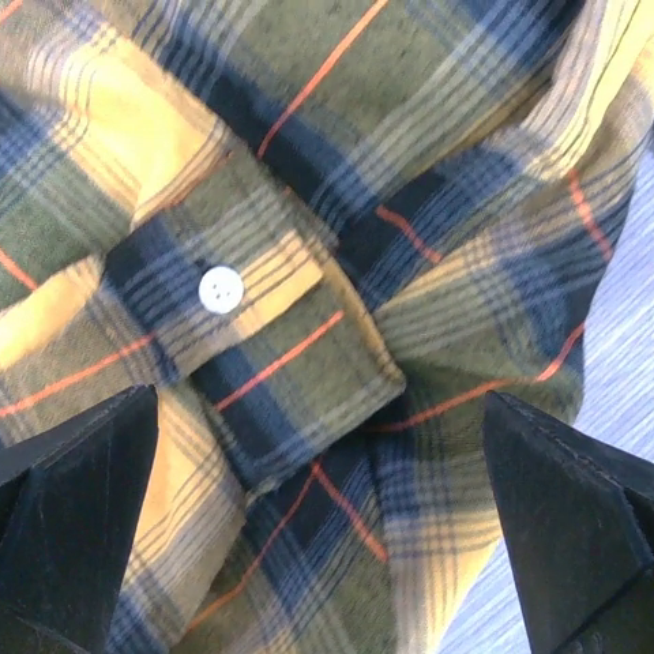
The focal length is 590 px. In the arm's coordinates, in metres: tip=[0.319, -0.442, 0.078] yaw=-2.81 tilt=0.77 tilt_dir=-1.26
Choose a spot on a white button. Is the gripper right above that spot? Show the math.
White button: at (221, 285)
Going straight down, the gripper lands at: (318, 385)
Gap right in the picture ≈ -0.027 m
Gap up in the picture ≈ 0.028 m
Picture right, in the arm's axes = (cos(yaw), sin(yaw)) = (cos(-2.81), sin(-2.81)) = (-0.946, -0.326)
Picture up, in the arm's axes = (-sin(yaw), cos(yaw)) = (0.326, -0.946)
Move = gap right * picture right + gap up * picture up = -0.027 * (-0.946, -0.326) + 0.028 * (0.326, -0.946) = (0.035, -0.018) m
New position = tip + move = (0.319, -0.442) + (0.035, -0.018) = (0.354, -0.460) m
Distance to move = sqrt(0.035^2 + (-0.018)^2) = 0.039 m
Lined up (within 0.02 m)? 0.039 >= 0.02, so no
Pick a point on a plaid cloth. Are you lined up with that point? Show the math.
Plaid cloth: at (25, 156)
Going straight down, the gripper lands at: (318, 385)
Gap right in the picture ≈ -0.093 m
Gap up in the picture ≈ 0.070 m
Picture right, in the arm's axes = (cos(yaw), sin(yaw)) = (cos(-2.81), sin(-2.81)) = (-0.946, -0.326)
Picture up, in the arm's axes = (-sin(yaw), cos(yaw)) = (0.326, -0.946)
Move = gap right * picture right + gap up * picture up = -0.093 * (-0.946, -0.326) + 0.070 * (0.326, -0.946) = (0.111, -0.036) m
New position = tip + move = (0.319, -0.442) + (0.111, -0.036) = (0.430, -0.478) m
Distance to move = sqrt(0.111^2 + (-0.036)^2) = 0.117 m
Lined up (within 0.02 m)? 0.117 >= 0.02, so no
